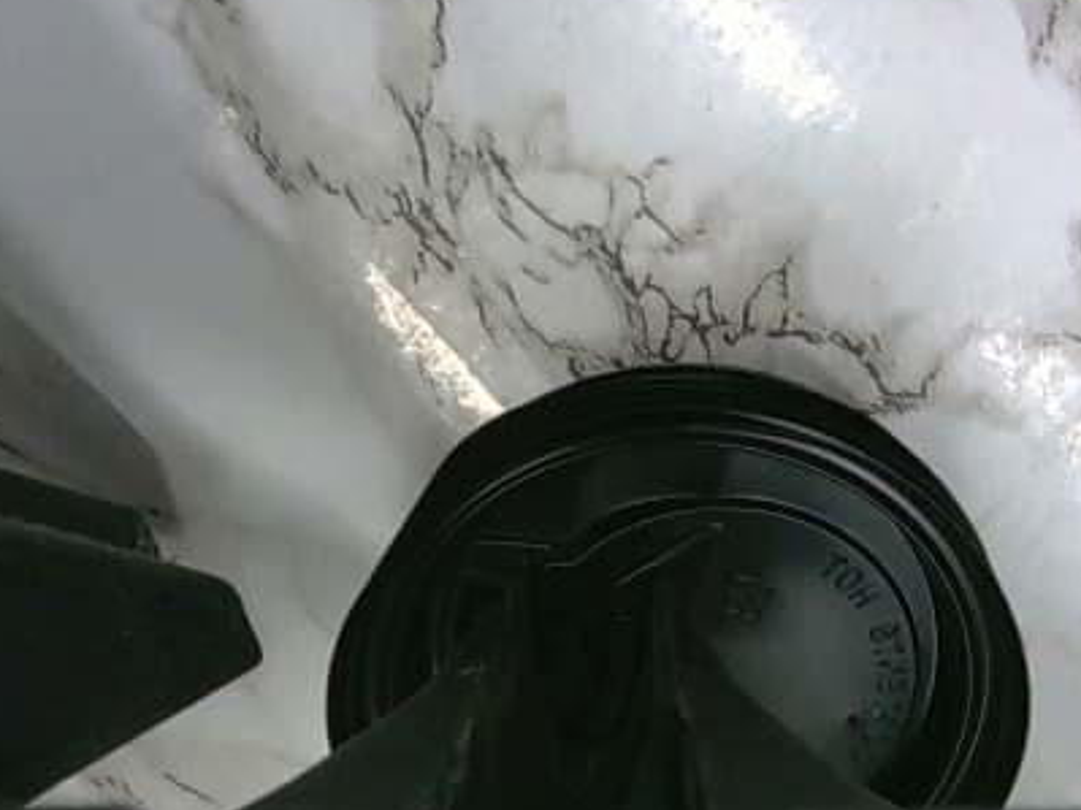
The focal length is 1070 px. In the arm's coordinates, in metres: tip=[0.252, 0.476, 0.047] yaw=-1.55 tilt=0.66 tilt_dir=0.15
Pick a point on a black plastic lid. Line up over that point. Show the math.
Black plastic lid: at (852, 602)
Going straight down, the gripper lands at: (599, 614)
Gap right in the image ≈ 0.037 m
Gap up in the image ≈ 0.000 m
Image right, in the arm's axes = (cos(yaw), sin(yaw)) = (cos(-1.55), sin(-1.55)) = (0.021, -1.000)
Image up, in the arm's axes = (-sin(yaw), cos(yaw)) = (1.000, 0.021)
Move = gap right * image right + gap up * image up = 0.037 * (0.021, -1.000) + 0.000 * (1.000, 0.021) = (0.001, -0.037) m
Target = tip + move = (0.252, 0.476) + (0.001, -0.037) = (0.253, 0.439) m
Length of the move = sqrt(0.001^2 + (-0.037)^2) = 0.037 m
Lined up before moving (within 0.02 m)? 0.037 >= 0.02, so no
